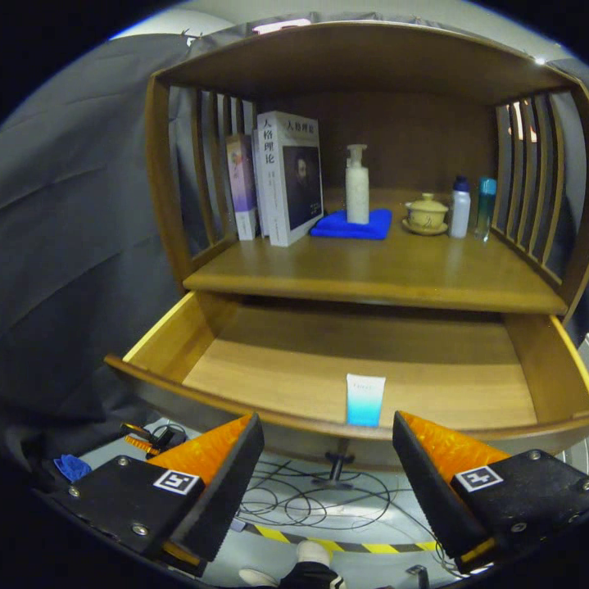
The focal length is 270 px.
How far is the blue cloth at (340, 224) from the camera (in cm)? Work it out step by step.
Actual span ≈ 13.7 cm
Edges: (314, 224), (389, 224)
Span in pixels = 389 - 314 = 75 px
Distance = focal length · actual span / span in pixels = 270 · 13.7 / 75 = 49.3 cm
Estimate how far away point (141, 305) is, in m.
0.79
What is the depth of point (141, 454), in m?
0.64
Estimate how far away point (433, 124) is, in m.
0.41
